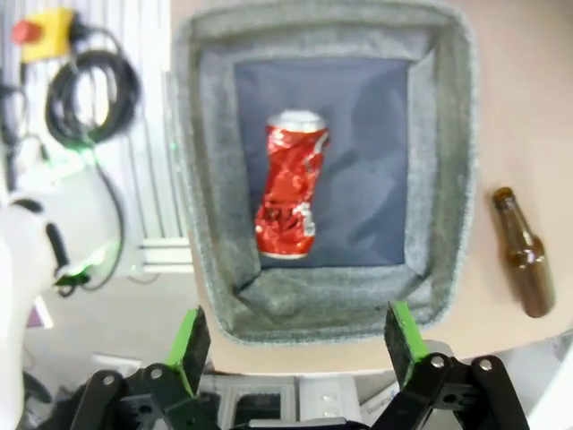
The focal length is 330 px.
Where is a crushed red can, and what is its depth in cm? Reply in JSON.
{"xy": [297, 133], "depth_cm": 24.4}
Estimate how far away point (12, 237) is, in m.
0.258
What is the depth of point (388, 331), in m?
0.126
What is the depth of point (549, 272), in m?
0.303
